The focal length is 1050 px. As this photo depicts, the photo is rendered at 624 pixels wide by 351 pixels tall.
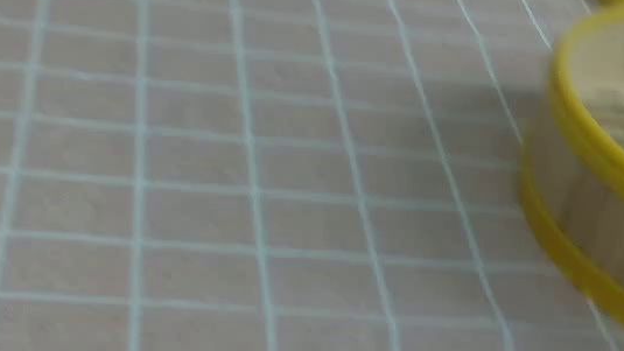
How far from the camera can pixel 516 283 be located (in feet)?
1.47

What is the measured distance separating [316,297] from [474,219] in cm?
9.9

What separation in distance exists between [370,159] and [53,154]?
5.55 inches

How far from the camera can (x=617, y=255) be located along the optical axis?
1.414 ft

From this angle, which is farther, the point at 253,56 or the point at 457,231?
the point at 253,56

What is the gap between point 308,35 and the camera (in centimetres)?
58.9

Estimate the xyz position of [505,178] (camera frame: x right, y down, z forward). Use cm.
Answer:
(9.5, 0.2, 51.3)

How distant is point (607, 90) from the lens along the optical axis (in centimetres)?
54.9

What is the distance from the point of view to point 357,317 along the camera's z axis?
41.3 cm

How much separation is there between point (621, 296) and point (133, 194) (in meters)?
0.21

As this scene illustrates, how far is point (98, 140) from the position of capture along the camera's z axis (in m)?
0.47

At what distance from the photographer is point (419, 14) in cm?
64.1

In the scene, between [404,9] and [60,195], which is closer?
[60,195]

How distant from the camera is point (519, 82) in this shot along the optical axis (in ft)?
1.97

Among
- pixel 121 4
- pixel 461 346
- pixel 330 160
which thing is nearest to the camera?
pixel 461 346

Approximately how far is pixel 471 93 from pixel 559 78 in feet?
0.40

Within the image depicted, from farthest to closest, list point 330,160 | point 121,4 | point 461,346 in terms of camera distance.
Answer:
point 121,4, point 330,160, point 461,346

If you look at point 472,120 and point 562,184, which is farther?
point 472,120

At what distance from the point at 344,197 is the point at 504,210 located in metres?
0.08

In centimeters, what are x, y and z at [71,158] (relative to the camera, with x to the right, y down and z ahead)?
(-9.9, -0.7, 46.0)

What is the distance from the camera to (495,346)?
0.41 meters

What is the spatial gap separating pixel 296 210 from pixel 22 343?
131 mm

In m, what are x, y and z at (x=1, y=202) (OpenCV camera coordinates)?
(-0.117, 0.010, 0.428)
